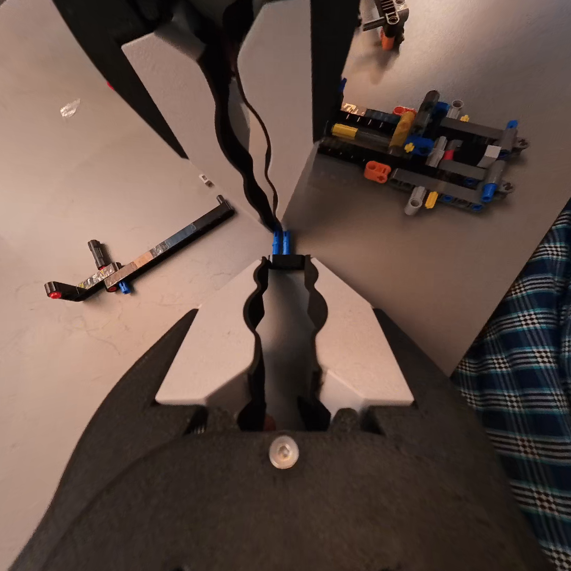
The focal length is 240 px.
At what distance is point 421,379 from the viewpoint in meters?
0.068

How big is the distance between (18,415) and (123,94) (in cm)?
20.6

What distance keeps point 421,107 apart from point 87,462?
0.199m

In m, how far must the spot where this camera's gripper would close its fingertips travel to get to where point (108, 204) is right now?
0.151

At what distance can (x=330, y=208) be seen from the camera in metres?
0.160

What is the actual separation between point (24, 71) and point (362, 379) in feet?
1.347

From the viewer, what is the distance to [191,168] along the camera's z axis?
0.605 feet

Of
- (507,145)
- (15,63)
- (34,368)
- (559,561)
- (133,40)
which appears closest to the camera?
(133,40)

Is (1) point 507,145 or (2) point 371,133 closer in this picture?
(1) point 507,145

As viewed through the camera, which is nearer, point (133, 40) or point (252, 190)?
point (133, 40)

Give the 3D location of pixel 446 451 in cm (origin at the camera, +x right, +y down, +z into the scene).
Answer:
(3.5, 3.6, 5.2)

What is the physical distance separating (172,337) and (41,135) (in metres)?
0.273

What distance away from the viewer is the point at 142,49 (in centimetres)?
8.0

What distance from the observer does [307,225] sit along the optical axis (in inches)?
6.30

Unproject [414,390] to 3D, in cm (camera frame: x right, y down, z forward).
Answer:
(3.5, 2.8, 6.5)

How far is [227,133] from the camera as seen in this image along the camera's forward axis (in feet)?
0.358

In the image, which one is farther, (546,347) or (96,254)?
(96,254)

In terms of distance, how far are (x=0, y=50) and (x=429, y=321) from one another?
0.485 m

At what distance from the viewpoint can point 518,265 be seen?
0.135m

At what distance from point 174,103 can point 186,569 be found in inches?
5.09

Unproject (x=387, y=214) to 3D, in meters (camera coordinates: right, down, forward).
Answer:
(0.065, -0.046, 0.154)

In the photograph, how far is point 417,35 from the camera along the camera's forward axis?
182 millimetres

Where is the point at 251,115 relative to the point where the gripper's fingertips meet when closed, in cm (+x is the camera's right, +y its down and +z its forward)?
(-2.6, -11.7, 3.5)

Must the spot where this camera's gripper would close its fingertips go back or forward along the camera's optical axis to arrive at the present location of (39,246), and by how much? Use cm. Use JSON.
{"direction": "forward", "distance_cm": 3.6}

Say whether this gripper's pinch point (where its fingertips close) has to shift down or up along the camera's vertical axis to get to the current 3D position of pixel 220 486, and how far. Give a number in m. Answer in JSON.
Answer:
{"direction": "down", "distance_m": 0.053}

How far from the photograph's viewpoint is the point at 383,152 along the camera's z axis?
152 mm

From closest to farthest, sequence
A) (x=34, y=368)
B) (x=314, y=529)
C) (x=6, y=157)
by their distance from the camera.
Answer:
1. (x=314, y=529)
2. (x=34, y=368)
3. (x=6, y=157)
